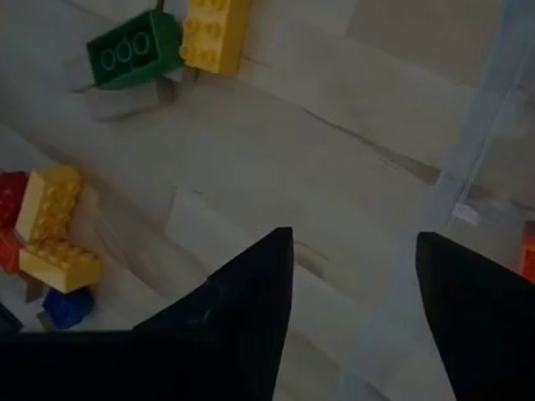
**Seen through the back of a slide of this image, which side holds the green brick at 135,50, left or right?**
Right.

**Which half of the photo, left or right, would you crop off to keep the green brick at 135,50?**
Right.

